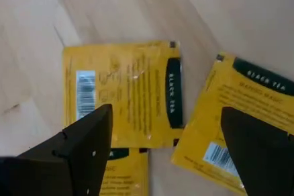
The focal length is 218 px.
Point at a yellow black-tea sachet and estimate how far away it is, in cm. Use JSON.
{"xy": [123, 94], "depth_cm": 13.7}
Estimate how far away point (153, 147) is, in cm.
13.4
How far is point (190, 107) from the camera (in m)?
0.137
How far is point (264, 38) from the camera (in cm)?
13.8
